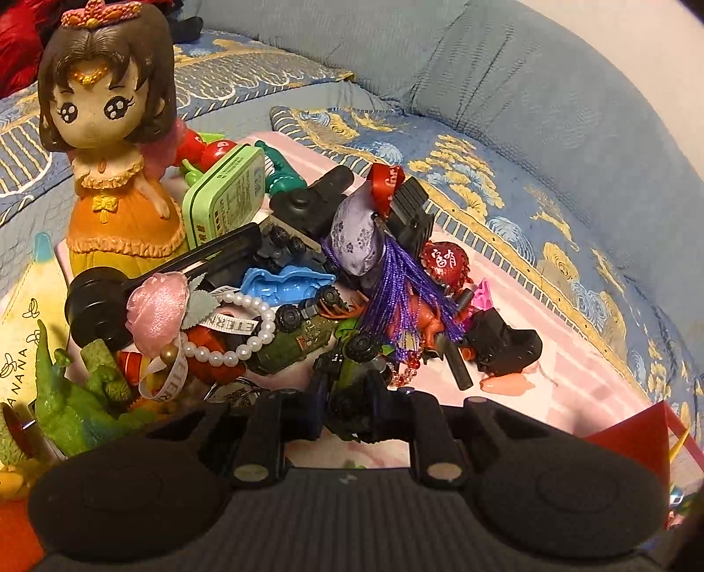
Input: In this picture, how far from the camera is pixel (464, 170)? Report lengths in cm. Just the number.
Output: 49.1
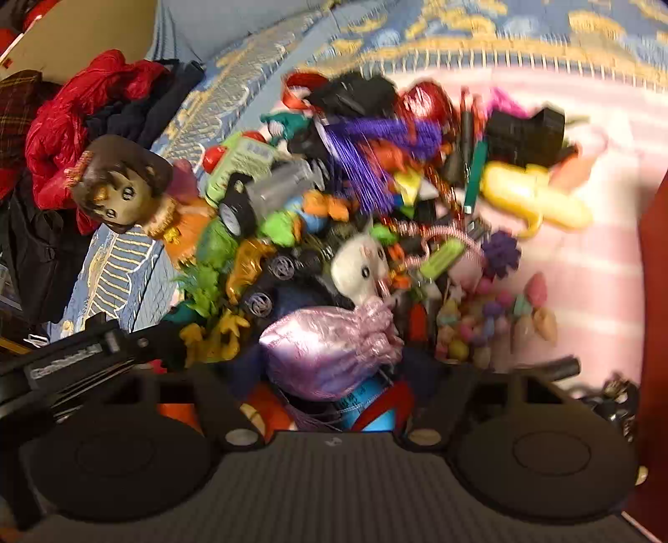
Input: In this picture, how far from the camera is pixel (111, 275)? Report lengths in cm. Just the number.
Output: 42.0
